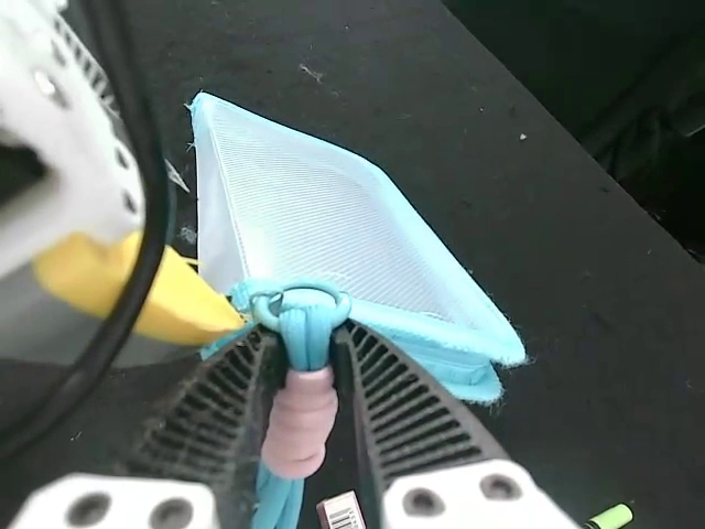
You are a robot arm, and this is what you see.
Now find how far the spot at pixel column 671, row 401 is from the spot at pixel column 162, row 53.
[A] 420 mm [B] 674 mm
[A]
Now find how far the spot at pixel column 306, row 413 is from the spot at pixel column 628, row 260.
[A] 560 mm [B] 339 mm [C] 206 mm [D] 924 mm
[B]
Now find how far the spot at pixel column 47, row 244 is from the spot at pixel column 496, row 164.
[A] 1689 mm [B] 367 mm [C] 611 mm [D] 1016 mm
[B]
Which lies at the greater depth: the spot at pixel column 306, row 413 or the spot at pixel column 162, row 53?
[A] the spot at pixel column 162, row 53 [B] the spot at pixel column 306, row 413
[A]
